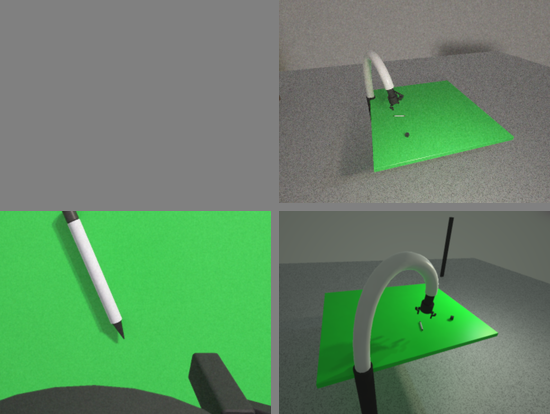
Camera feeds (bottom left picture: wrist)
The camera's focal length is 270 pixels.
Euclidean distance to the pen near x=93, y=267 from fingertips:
0.093 m
